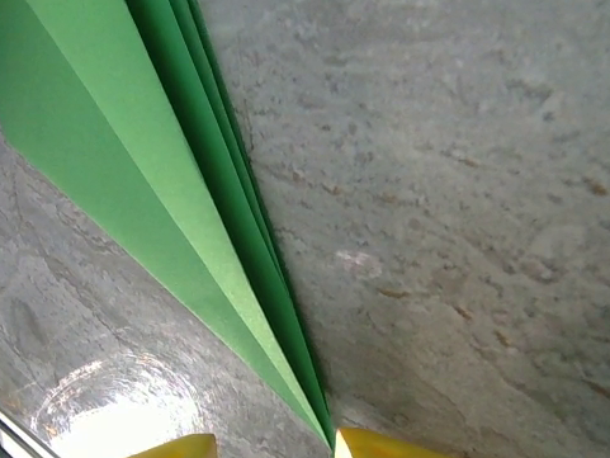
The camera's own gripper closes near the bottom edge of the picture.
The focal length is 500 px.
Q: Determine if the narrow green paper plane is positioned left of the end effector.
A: yes
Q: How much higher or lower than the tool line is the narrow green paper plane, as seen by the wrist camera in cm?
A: up 7 centimetres
